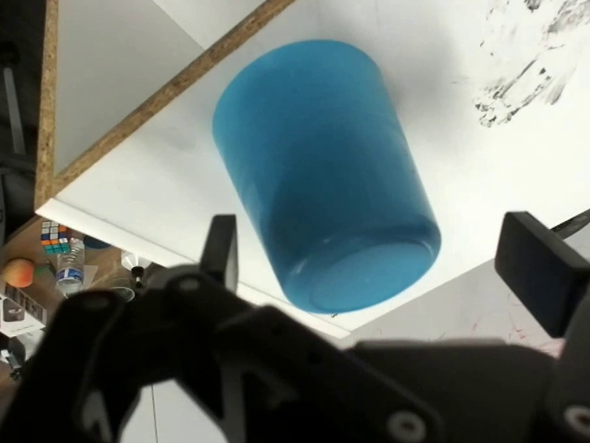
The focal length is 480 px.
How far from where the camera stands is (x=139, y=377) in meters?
0.10

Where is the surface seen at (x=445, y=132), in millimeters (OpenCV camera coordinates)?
(81, -48, 256)

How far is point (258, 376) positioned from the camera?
8.6cm

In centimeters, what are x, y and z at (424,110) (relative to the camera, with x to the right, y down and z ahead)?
(6.4, -5.5, 23.9)

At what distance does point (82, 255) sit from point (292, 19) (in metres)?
1.18

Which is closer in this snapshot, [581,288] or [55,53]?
[581,288]

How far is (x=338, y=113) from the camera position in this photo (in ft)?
0.56

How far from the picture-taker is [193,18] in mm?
467

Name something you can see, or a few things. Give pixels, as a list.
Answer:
- blue cup (324, 160)

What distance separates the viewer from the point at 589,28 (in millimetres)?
222

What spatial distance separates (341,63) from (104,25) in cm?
22.5

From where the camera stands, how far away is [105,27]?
1.088ft

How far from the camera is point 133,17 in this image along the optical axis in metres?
0.38

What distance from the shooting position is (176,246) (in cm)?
27.1

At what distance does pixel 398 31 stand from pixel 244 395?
0.536ft

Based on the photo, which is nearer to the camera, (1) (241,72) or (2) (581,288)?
(2) (581,288)

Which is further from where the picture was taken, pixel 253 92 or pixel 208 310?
pixel 253 92

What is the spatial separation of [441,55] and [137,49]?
231mm
